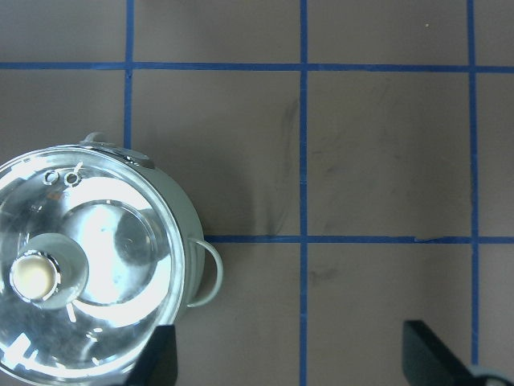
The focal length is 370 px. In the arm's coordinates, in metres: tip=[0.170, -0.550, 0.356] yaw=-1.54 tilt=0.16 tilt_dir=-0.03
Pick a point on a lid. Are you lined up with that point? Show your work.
Lid: pixel (79, 275)
Spot straight below the gripper: (266, 251)
Offset right in the image ≈ -0.180 m
Offset up in the image ≈ -0.003 m
Image right, in the arm's axes = (cos(yaw), sin(yaw)) = (cos(-1.54), sin(-1.54)) = (0.031, -1.000)
Image up, in the arm's axes = (-sin(yaw), cos(yaw)) = (1.000, 0.031)
Move = offset right × image right + offset up × image up = -0.180 × (0.031, -1.000) + (-0.003) × (1.000, 0.031) = (-0.009, 0.180) m
Target = tip + move = (0.170, -0.550) + (-0.009, 0.180) = (0.161, -0.370) m
Length of the move = √((-0.009)² + 0.180²) = 0.180 m
Lined up (within 0.02 m)? 0.180 ≥ 0.02, so no
